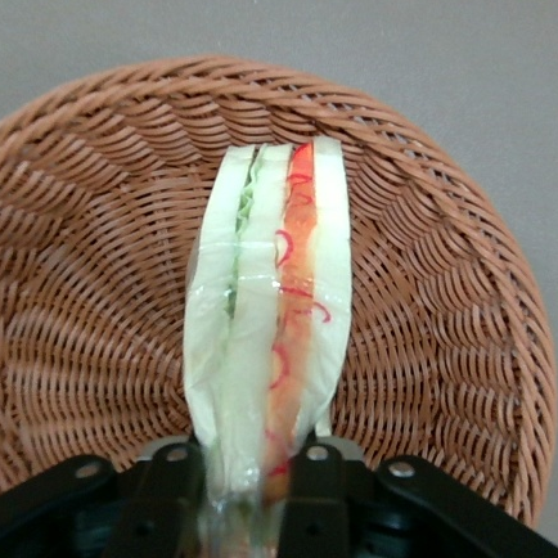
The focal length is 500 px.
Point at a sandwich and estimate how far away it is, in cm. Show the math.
Pixel: (270, 288)
Edges: (183, 347), (346, 347)
Span in pixels = 346 - 183 = 163 px
Actual span ~ 4.7 cm
Depth = focal length * actual span / span in pixels = 500 * 4.7 / 163 = 14.4 cm
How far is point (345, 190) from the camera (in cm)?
17.3
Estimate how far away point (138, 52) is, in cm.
25.0
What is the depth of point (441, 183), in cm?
20.0
